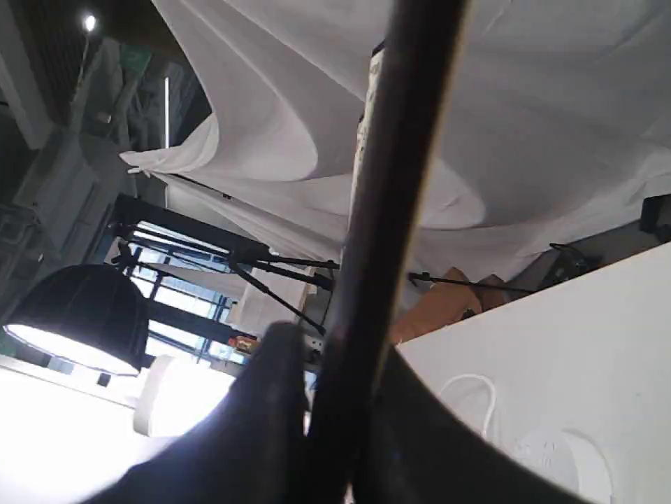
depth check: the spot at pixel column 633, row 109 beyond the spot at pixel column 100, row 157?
no
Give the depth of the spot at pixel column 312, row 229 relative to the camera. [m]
2.90 m
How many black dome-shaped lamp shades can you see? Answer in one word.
One
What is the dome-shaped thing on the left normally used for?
Lighting up a work area
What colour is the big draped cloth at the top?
The draped cloth is white or light grey.
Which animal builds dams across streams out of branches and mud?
The beaver
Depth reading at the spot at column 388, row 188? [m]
0.08 m
